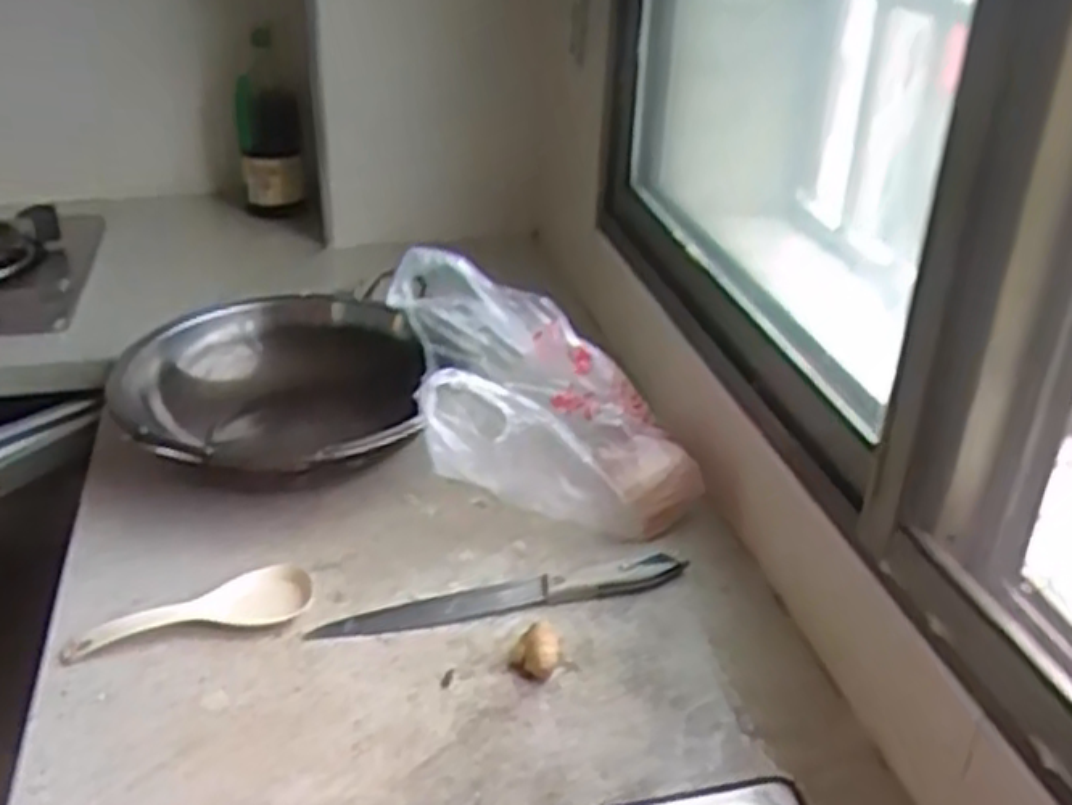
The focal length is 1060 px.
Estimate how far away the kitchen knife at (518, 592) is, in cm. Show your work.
Edges: (302, 638), (686, 565)
Real size across the line of sight: about 32.1 cm
Size in pixels = sqrt((686 - 302)^2 + (638 - 565)^2) = 391 px
Distance = focal length * real size / size in pixels = 1060 * 32.1 / 391 = 87.0 cm
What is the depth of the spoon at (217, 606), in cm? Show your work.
Edges: (64, 647), (313, 585)
Real size across the line of sight: about 20.5 cm
Size in pixels = sqrt((313 - 64)^2 + (647 - 585)^2) = 257 px
Distance = focal length * real size / size in pixels = 1060 * 20.5 / 257 = 84.6 cm
